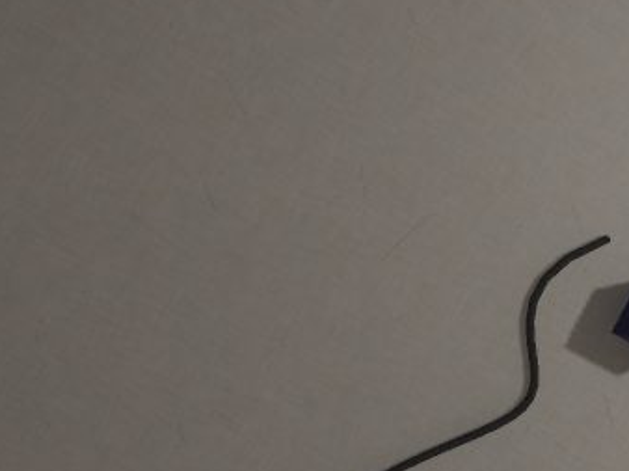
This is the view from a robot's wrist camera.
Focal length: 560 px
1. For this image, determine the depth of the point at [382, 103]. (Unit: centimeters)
Around 35.7 cm
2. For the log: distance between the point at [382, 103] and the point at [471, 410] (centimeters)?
Around 20.4 cm
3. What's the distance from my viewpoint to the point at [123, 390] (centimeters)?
Around 35.6 cm
